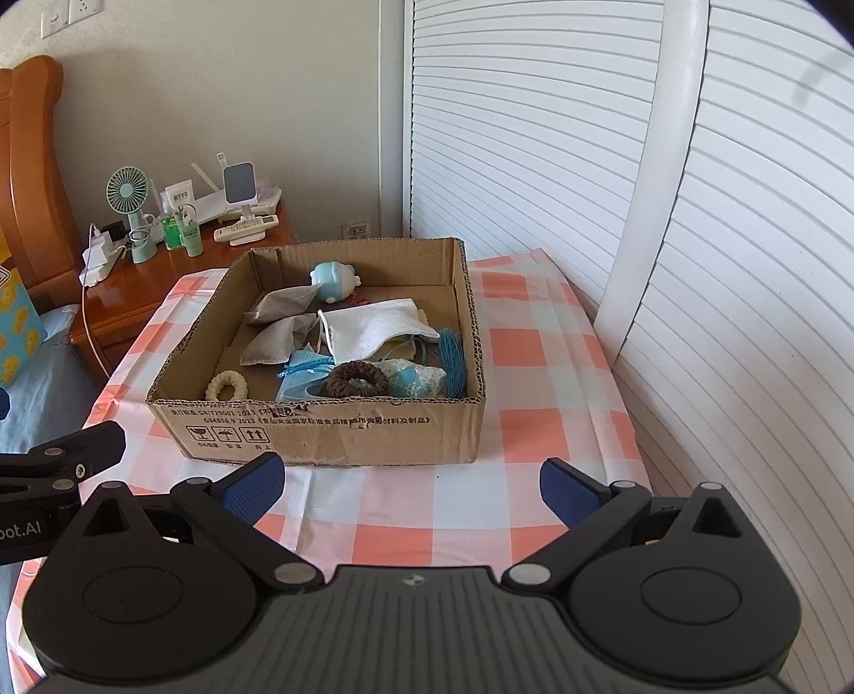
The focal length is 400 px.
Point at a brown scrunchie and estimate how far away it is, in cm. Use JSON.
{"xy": [351, 379], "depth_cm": 30.4}
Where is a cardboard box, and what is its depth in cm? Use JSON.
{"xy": [354, 430], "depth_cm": 26.6}
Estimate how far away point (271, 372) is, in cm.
35.4
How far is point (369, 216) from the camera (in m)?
1.074
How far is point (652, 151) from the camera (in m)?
0.286
